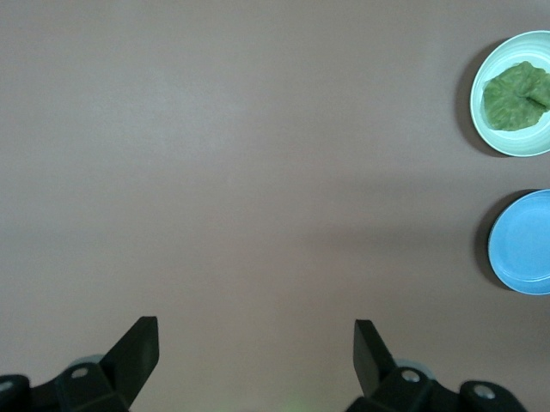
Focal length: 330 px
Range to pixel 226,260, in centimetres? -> About 63.7 centimetres from the camera.
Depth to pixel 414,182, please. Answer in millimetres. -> It's 604 millimetres away.
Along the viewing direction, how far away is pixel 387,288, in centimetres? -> 64.2 centimetres from the camera.
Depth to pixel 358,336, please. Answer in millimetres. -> Pixel 358,336 sits about 140 millimetres away.
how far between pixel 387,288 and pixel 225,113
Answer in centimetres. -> 44.6 centimetres or so.
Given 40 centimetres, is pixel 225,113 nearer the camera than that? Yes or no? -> No
